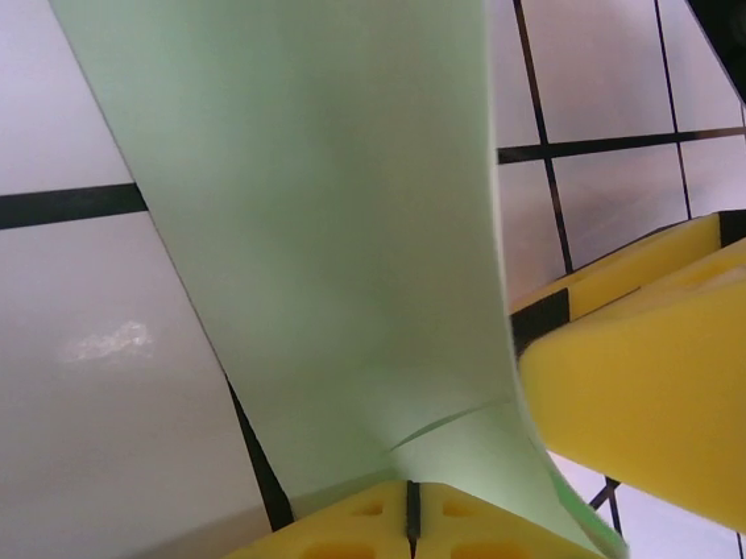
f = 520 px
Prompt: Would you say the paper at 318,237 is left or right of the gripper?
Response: Left, that's it.

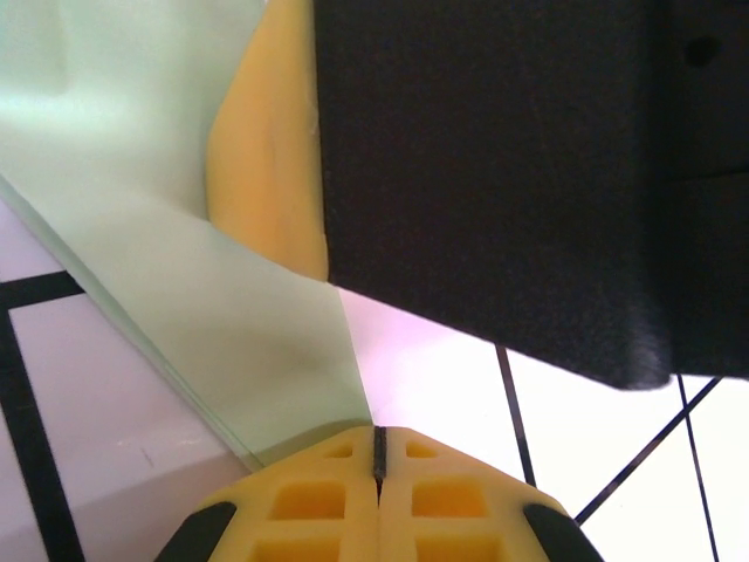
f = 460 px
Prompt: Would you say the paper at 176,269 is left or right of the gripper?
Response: Left, that's it.

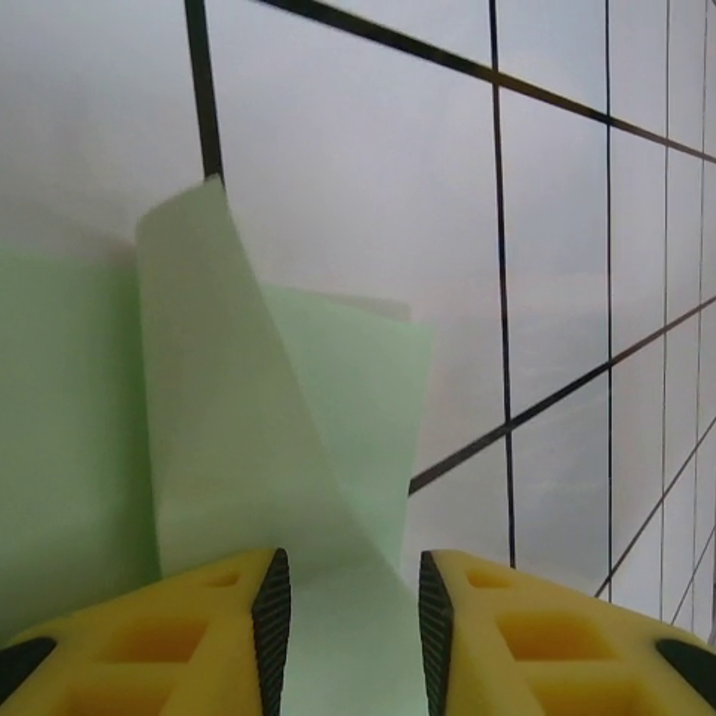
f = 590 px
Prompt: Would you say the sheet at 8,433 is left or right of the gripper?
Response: Left, that's it.

